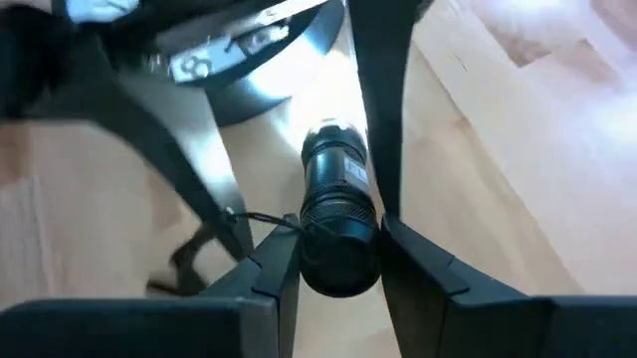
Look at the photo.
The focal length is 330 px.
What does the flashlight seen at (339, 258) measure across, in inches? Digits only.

0.9

